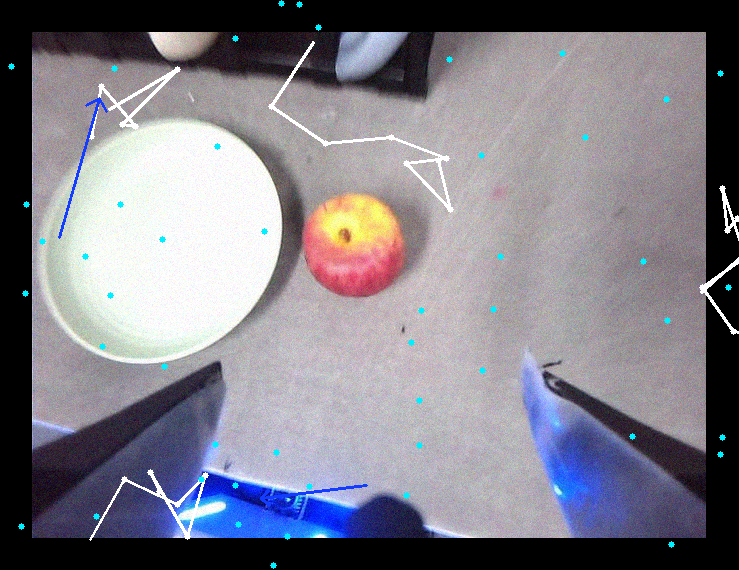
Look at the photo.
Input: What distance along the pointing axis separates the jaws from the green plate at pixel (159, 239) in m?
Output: 0.271 metres
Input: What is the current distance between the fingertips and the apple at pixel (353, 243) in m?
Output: 0.191 metres
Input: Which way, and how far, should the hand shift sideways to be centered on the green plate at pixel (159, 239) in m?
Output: left 0.181 metres
